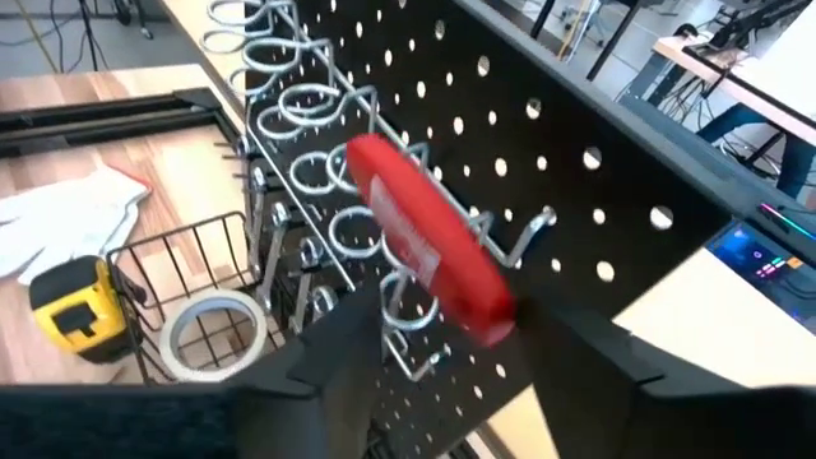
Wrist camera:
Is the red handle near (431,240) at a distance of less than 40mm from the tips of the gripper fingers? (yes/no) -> yes
